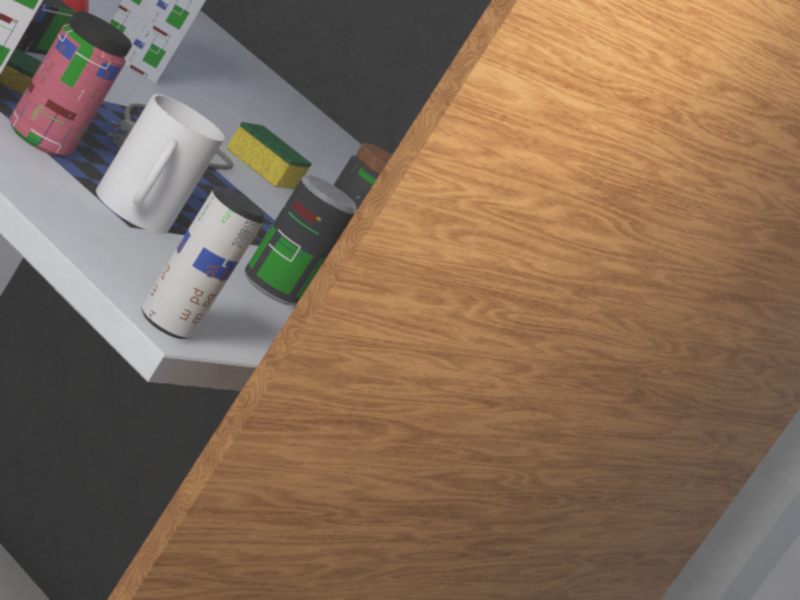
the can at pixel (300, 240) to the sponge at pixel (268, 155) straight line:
0.45 m
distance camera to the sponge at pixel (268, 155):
2.44 m
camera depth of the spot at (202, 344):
1.79 m
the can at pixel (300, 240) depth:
2.01 m
